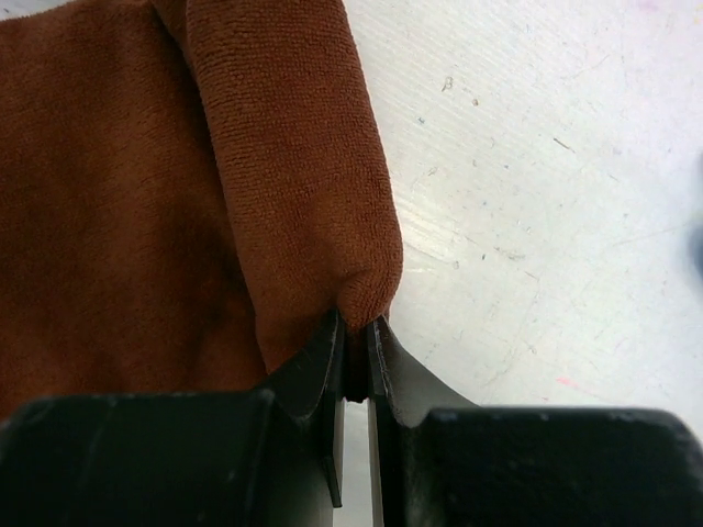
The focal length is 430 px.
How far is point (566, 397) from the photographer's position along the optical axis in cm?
21.6

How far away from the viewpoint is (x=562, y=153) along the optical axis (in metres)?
0.203

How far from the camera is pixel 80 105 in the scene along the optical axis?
0.142 meters

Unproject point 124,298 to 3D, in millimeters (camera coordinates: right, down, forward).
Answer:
(-83, 10, 152)

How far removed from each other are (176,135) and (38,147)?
43mm

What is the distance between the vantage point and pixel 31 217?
0.467 ft

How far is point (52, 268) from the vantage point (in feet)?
0.481

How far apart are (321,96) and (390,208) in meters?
0.042

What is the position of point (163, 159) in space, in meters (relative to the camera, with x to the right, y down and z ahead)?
(-0.068, -0.038, 0.148)

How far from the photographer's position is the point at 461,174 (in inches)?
7.50

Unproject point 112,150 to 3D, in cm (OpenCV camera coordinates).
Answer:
(-8.4, -4.1, 14.5)

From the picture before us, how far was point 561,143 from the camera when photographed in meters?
0.202

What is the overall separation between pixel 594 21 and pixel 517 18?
4.2 cm

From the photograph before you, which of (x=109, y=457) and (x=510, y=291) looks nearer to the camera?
(x=109, y=457)

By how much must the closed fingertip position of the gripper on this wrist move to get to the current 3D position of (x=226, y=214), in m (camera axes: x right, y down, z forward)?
(-0.047, -0.038, 0.006)

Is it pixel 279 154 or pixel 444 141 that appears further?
pixel 444 141

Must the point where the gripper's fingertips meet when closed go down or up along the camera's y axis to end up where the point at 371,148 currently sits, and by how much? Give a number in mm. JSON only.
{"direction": "up", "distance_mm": 57}

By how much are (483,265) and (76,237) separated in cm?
16.2

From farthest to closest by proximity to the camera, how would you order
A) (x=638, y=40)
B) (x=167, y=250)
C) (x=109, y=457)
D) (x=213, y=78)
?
(x=638, y=40) → (x=167, y=250) → (x=213, y=78) → (x=109, y=457)

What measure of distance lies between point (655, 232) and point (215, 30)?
22.4cm

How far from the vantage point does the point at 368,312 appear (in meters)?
0.133

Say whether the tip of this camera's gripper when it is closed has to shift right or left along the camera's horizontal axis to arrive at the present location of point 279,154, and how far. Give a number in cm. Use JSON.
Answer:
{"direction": "left", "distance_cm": 2.4}

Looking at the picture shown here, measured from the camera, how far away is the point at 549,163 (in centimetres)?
20.2

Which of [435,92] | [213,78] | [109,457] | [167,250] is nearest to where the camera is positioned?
[109,457]

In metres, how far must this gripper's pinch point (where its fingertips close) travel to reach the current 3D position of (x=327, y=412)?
0.084

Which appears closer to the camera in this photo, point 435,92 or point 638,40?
point 435,92
